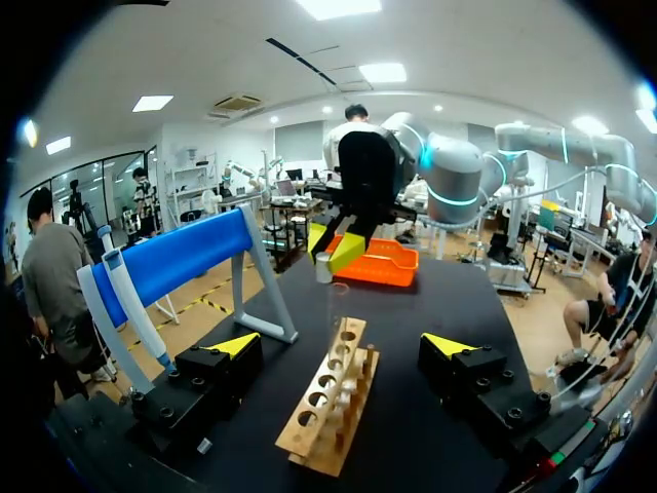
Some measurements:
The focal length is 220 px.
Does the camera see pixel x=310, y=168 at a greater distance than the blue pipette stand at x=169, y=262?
yes
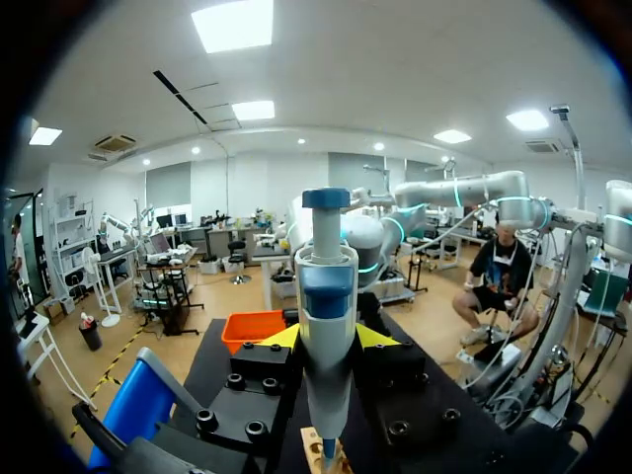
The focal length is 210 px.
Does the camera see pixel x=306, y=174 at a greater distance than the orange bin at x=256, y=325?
yes
